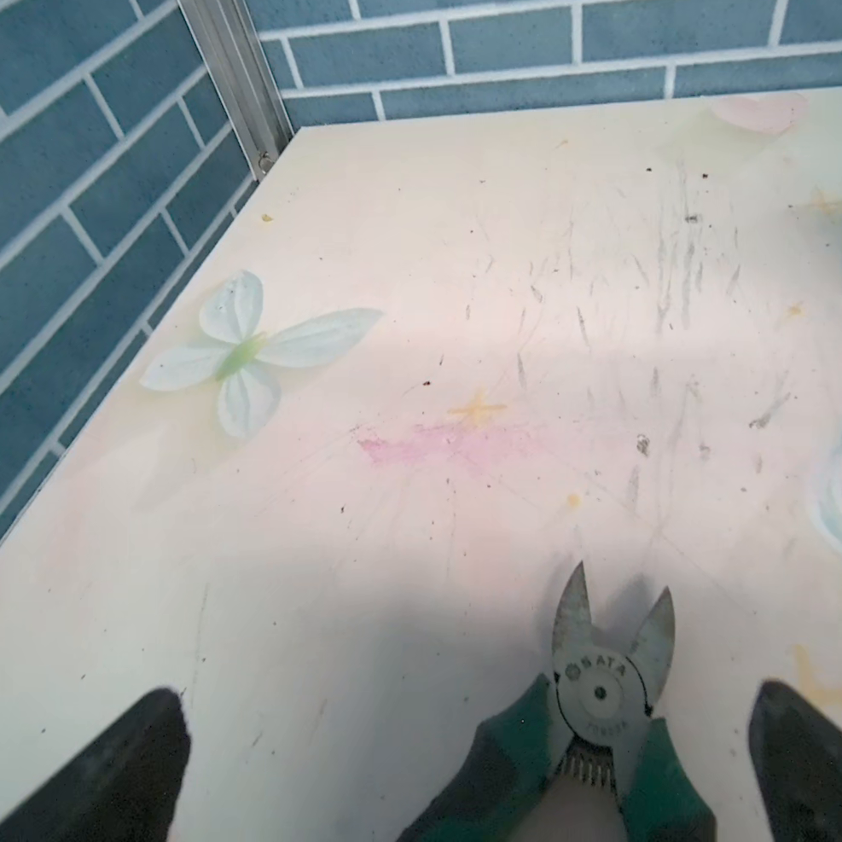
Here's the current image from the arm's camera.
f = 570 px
does the gripper's pointing line pass within 3 cm of the pliers located at <582, 726>
Yes or no?
no
What is the distance between the camera and the pliers located at <582, 726>?
about 14.4 cm
